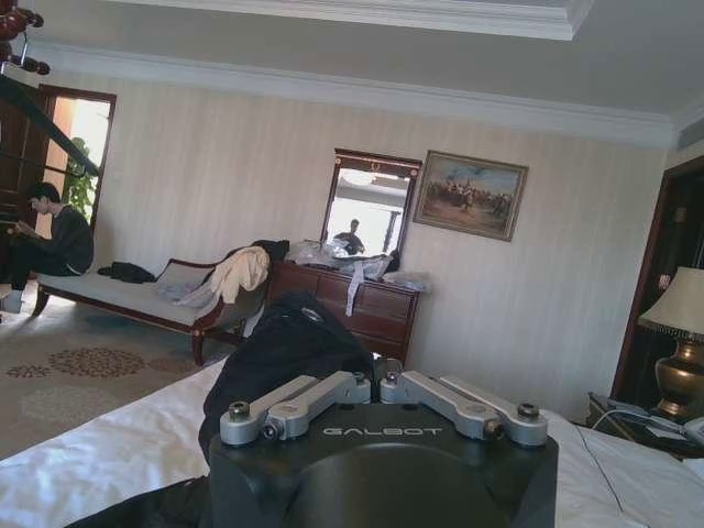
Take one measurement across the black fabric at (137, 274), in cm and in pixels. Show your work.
Physical size ≈ 46.7 cm
Edge pixels: (104, 268), (155, 278)
Size in pixels = √((155 − 104)² + (278 − 268)²) = 52 px
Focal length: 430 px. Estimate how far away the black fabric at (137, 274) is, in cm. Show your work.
Distance = focal length × physical size / size in pixels = 430 × 46.7 / 52 = 386.2 cm
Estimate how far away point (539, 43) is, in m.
2.576
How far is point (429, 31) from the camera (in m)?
2.689
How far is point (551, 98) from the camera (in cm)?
332.7
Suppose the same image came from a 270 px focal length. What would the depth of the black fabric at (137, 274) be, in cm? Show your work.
Distance = focal length × physical size / size in pixels = 270 × 46.7 / 52 = 242.5 cm
